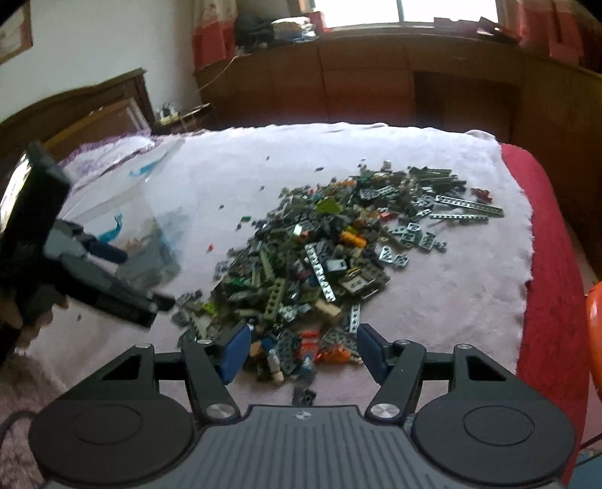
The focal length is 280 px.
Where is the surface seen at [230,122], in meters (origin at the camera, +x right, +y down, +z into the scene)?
(-0.531, -1.014, 1.771)

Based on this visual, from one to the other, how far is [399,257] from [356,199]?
0.451 ft

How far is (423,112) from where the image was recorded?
1238 mm

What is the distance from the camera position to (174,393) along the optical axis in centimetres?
19.6

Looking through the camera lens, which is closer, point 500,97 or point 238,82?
point 500,97

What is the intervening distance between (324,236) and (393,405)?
11.23 inches

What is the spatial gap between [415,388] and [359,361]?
0.153 metres

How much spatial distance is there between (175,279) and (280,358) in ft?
0.593

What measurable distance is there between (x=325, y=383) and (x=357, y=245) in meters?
0.171

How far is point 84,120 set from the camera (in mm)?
1115

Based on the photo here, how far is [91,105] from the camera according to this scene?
3.780 ft

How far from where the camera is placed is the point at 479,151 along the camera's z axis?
574 mm

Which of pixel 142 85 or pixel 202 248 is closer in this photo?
pixel 202 248

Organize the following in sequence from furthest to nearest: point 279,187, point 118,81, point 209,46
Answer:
point 209,46 → point 118,81 → point 279,187

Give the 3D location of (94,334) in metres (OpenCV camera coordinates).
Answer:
(-0.251, 0.086, 0.256)

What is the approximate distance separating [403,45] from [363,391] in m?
1.558

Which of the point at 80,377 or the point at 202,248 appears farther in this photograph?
the point at 202,248

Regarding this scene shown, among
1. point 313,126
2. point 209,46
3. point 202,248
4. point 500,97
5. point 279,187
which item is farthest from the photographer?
point 209,46

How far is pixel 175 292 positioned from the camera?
0.300m

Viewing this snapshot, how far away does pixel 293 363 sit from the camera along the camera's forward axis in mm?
219

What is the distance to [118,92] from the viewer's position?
127.5cm

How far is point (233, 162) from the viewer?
0.638m

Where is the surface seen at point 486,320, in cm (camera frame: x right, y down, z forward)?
(17.5, 5.5, 22.3)
